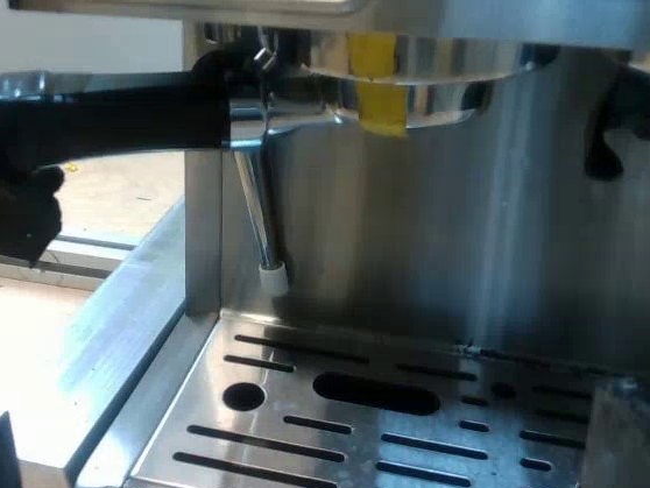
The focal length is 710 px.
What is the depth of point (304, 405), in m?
0.312
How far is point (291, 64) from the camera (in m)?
0.216
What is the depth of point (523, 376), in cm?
32.6
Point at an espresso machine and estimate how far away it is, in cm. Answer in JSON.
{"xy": [416, 210], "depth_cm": 31.6}
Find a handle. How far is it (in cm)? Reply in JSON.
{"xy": [47, 117], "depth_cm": 21.5}
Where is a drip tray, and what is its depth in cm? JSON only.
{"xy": [383, 443], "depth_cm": 29.2}
